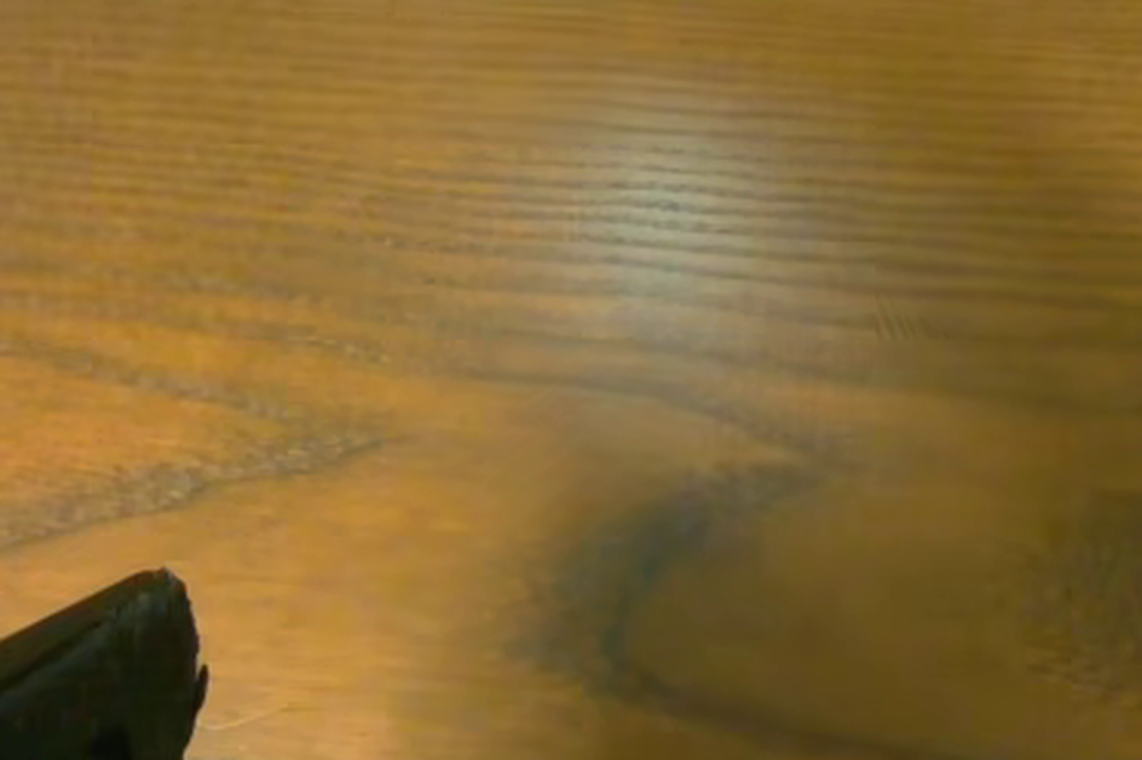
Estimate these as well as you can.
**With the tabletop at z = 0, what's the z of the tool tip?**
3.2 inches

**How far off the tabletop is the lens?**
7.1 inches

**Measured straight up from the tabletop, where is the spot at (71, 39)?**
0.0 inches

